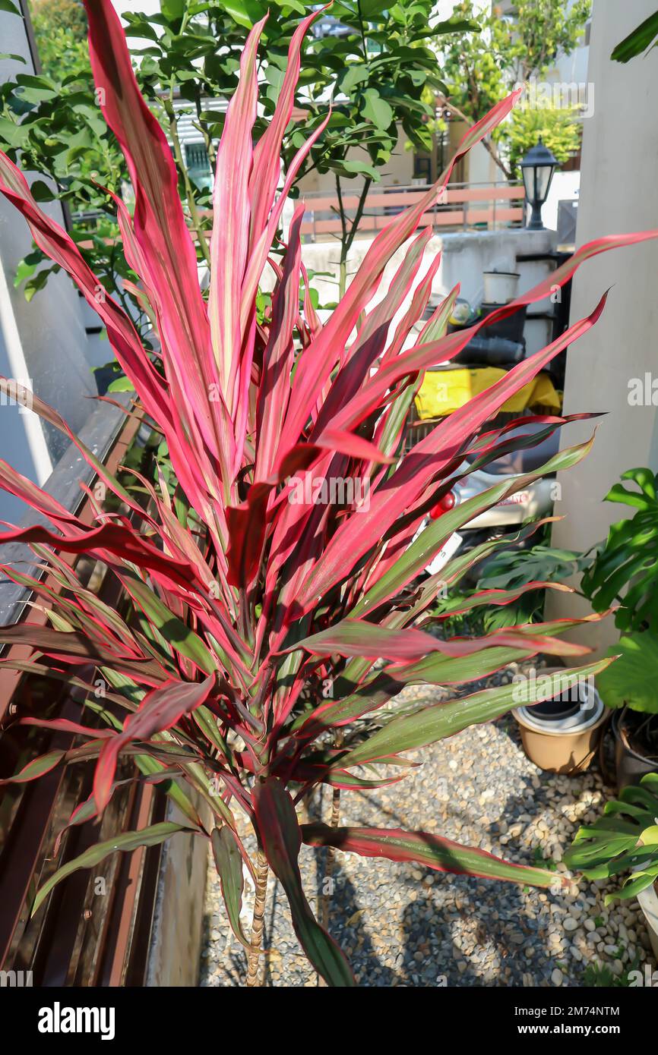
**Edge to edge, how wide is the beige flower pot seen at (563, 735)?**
0.20 metres

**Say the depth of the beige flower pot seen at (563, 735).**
2.33 metres

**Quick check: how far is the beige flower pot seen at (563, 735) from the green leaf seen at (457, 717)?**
1.11 metres

